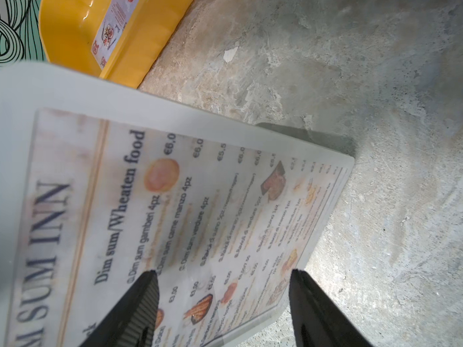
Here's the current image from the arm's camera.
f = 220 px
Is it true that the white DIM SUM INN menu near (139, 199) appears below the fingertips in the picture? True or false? false
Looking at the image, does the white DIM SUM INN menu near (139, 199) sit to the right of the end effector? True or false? false
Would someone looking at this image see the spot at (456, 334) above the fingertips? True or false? false
